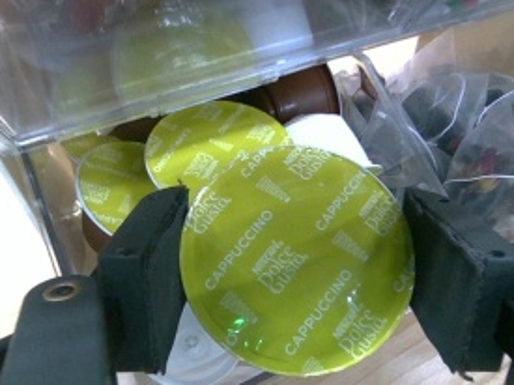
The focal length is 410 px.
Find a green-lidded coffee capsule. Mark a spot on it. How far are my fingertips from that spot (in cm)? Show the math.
Where the fingertips would meet: pixel (287, 206), depth ~ 10.8 cm
Green-lidded coffee capsule: pixel (298, 256), depth ~ 8.1 cm
Ahead = object depth - fingertip depth = 8.1 - 10.8 = -2.7 cm
Right of the fingertips ~ 0.1 cm
Down from the fingertips ~ 1.1 cm
Total distance = sqrt(ahead**2 + right**2 + down**2) = sqrt((-2.7)**2 + 0.1**2 + 1.1**2) = 2.9 cm
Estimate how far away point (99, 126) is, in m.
0.12
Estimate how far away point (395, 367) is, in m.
0.20
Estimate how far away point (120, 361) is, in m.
0.07
